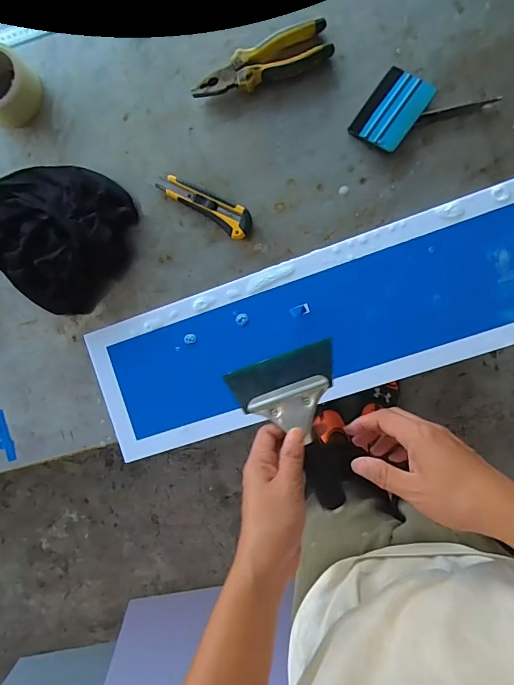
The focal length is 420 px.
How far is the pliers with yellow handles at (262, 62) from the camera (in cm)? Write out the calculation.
Edges: (191, 95), (332, 43)
Actual size parallel to the image plane ~ 20.3 cm
Size in the image = sqrt((332 - 191)**2 + (95 - 43)**2) = 150 px
Distance from the camera = focal length * actual size / size in the image = 420 * 20.3 / 150 = 56.8 cm
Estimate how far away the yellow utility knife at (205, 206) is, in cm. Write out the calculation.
Edges: (162, 178), (251, 235)
Actual size parallel to the image plane ~ 14.8 cm
Size in the image = sqrt((251 - 162)**2 + (235 - 178)**2) = 106 px
Distance from the camera = focal length * actual size / size in the image = 420 * 14.8 / 106 = 58.6 cm
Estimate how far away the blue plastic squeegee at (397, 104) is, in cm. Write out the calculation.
Edges: (417, 76), (367, 144)
Actual size parallel to the image plane ~ 11.0 cm
Size in the image = sqrt((417 - 367)**2 + (144 - 76)**2) = 84 px
Distance from the camera = focal length * actual size / size in the image = 420 * 11.0 / 84 = 55.0 cm
